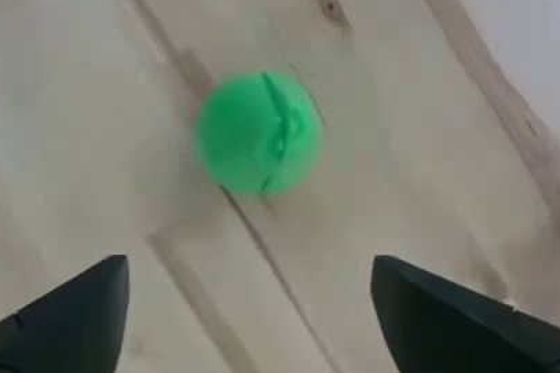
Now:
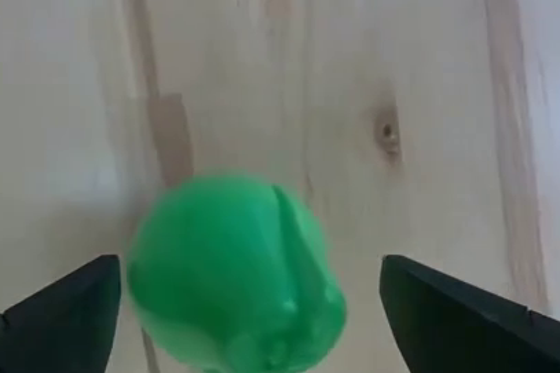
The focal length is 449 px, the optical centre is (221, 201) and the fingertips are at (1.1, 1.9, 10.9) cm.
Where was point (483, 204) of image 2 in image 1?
[424, 26]
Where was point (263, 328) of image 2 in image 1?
[267, 137]
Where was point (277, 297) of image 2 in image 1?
[272, 119]
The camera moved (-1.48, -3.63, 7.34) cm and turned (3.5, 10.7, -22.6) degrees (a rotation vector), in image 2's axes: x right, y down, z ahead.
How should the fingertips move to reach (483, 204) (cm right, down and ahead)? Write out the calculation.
In image 1: (424, 26)
Lens distortion: small
Without the rotation = (424, 26) rotated by (-3.5, -10.7, 22.6) degrees = (370, 135)
Shift in x = 370 - 483 = -113 px
Pixels from centre = 370 - 221 = 149 px
Depth = (focal length · move right - pixels from centre · move ahead) / shift = (449 · (-1.48) - 149 · 7.34) / (-113) = (-664.52 - 1093.66) / (-113) = -1758.18 / (-113) = 15.6 cm
Right of the camera = (x - centre x) · depth / focal length = (483 - 221) · 15.6 / 449 = 9.1 cm
Down from the camera = (y - centre y) · depth / focal length = (204 - 201) · 15.6 / 449 = 0.1 cm
From the fingertips = (right, down, depth) - fingertips = (9.1, 0.1, 15.6) - (1.1, 1.9, 10.9) = (8.0, -1.8, 4.7) cm
Is that point where the fingertips would close? no
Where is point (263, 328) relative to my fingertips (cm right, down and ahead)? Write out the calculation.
In image 1: (267, 137)
Lens distortion: small
Without the rotation = (267, 137) rotated by (-3.5, -10.7, 22.6) degrees = (201, 170)
Shift in y = 170 - 328 = -158 px
Pixels from centre = 170 - 201 = -31 px
Depth = (focal length · move down - pixels from centre · move ahead) / shift = (449 · (-3.63) - (-31) · 7.34) / (-158) = (-1629.87 - (-227.54)) / (-158) = -1402.33 / (-158) = 8.9 cm
Right of the camera = (x - centre x) · depth / focal length = (263 - 221) · 8.9 / 449 = 0.8 cm
Down from the camera = (y - centre y) · depth / focal length = (328 - 201) · 8.9 / 449 = 2.5 cm
From the fingertips = (right, down, depth) - fingertips = (0.8, 2.5, 8.9) - (1.1, 1.9, 10.9) = (-0.3, 0.6, -2.0) cm
Is that point where the fingertips would close? yes
